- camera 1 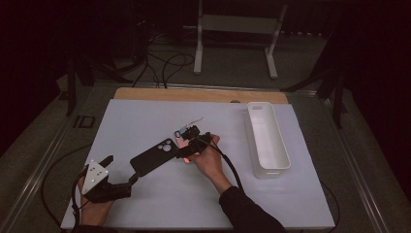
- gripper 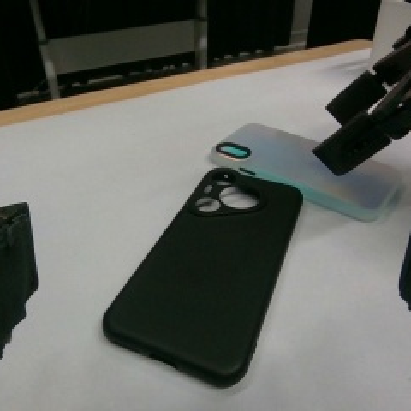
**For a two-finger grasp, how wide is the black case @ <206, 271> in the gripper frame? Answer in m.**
0.075 metres.

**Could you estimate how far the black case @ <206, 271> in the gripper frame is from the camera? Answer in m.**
0.215 metres.

